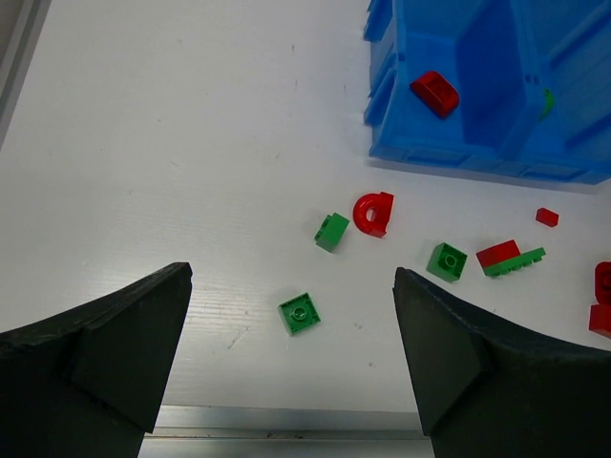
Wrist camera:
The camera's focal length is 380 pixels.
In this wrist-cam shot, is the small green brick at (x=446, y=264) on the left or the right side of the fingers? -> right
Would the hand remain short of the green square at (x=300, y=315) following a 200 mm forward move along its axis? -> no
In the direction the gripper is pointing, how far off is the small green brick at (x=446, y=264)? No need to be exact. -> about 153 mm
